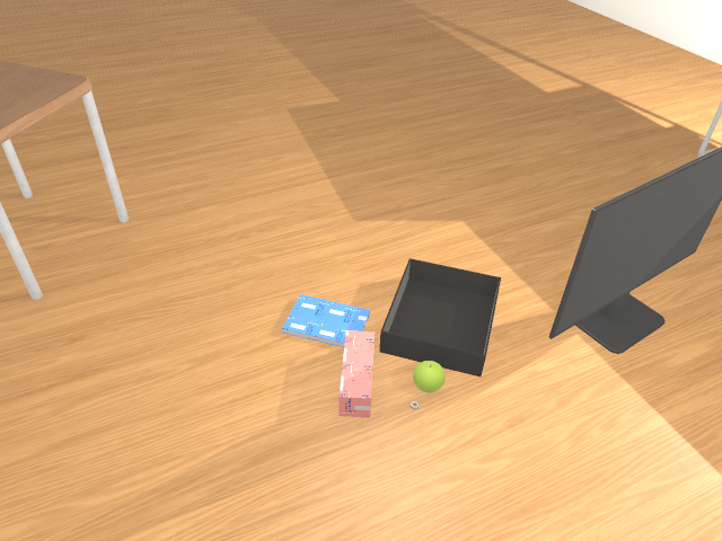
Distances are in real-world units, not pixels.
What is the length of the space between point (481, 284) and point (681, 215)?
1.692 ft

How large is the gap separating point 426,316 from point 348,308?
21.2cm

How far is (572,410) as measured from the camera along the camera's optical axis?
4.409 feet

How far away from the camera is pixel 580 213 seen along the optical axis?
6.392ft

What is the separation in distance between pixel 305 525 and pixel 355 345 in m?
0.419

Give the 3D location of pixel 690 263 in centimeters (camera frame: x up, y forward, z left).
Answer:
(2.2, 176.2, -99.5)

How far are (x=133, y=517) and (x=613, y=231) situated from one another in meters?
1.126

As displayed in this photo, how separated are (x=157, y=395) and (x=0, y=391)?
0.361 metres

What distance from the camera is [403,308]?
1.583 metres

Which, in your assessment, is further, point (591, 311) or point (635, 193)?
point (591, 311)

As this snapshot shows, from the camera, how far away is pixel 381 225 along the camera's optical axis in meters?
1.871

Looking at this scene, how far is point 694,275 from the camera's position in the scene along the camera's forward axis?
1.718 m

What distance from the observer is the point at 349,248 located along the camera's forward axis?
1.779m

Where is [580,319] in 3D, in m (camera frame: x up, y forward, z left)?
(-0.118, 1.406, -0.528)

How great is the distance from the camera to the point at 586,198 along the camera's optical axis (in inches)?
79.38

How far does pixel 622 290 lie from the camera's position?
146.0cm

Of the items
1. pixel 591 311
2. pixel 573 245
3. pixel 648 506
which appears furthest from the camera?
pixel 573 245

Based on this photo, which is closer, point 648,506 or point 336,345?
point 648,506

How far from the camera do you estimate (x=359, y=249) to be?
5.828 ft

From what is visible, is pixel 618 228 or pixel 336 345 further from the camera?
pixel 336 345

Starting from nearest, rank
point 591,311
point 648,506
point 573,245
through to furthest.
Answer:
point 648,506, point 591,311, point 573,245

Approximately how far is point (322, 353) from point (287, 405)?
174mm

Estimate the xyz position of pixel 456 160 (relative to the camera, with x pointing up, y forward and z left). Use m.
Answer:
(0.413, 2.195, -0.358)
